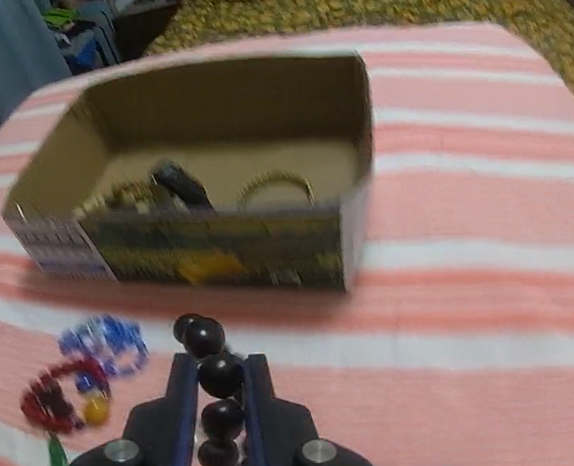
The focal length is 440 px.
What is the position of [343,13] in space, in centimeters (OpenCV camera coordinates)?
(23.5, -80.9, 146.7)

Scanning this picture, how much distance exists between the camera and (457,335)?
0.272m

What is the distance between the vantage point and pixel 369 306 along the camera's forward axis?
299mm

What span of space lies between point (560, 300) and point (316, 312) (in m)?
0.184

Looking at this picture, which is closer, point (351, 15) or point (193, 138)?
point (193, 138)

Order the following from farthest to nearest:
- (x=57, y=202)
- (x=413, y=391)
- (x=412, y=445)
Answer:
1. (x=57, y=202)
2. (x=413, y=391)
3. (x=412, y=445)

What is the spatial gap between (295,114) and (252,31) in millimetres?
1230

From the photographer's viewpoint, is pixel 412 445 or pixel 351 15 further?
pixel 351 15

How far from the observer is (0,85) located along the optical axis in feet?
4.834

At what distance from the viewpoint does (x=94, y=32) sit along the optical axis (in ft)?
6.625

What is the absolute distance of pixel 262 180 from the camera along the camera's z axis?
1.297ft

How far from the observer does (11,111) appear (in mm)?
1547

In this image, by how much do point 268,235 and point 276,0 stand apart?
174.7cm

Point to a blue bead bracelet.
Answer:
(105, 342)

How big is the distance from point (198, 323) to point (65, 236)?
22.8 cm

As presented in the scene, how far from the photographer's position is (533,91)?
46.4 centimetres

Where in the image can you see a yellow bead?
[97, 410]

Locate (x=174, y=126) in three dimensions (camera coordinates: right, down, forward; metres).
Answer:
(-0.119, -0.117, 0.454)

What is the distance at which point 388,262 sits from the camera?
322 millimetres
